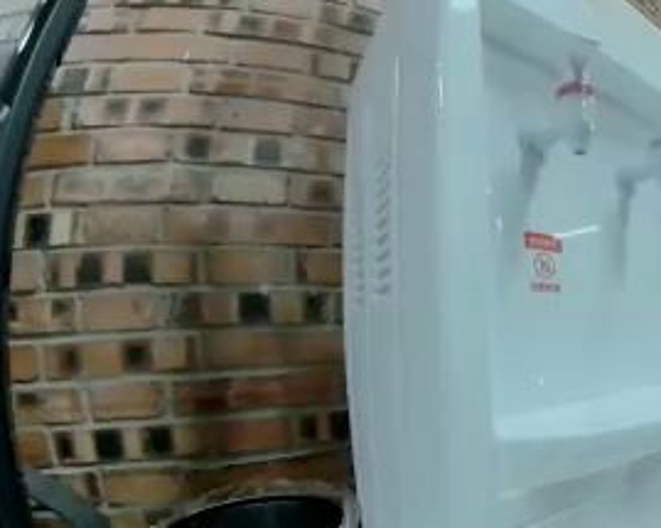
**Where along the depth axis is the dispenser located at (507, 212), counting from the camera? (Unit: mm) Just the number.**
225

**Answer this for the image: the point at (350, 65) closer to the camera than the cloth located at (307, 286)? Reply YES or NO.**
not found

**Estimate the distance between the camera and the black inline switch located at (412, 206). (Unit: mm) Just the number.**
not in the image

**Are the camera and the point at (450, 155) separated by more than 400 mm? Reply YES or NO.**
NO

